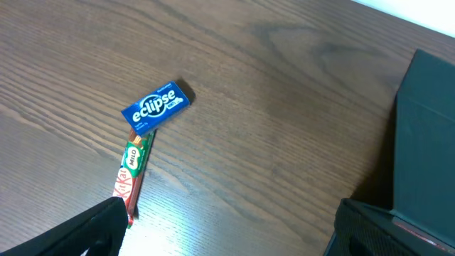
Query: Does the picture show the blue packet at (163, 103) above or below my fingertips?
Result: above
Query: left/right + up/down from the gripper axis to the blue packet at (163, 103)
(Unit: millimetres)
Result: 83 mm to the left, 29 mm down
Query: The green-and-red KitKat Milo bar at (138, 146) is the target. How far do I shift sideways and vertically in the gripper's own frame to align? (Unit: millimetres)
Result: 117 mm to the left, 80 mm down
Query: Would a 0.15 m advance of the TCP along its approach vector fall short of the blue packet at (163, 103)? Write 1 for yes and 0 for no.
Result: 1
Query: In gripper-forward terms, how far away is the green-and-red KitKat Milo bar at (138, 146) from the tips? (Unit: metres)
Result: 0.185 m
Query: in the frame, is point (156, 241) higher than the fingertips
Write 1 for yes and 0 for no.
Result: 0
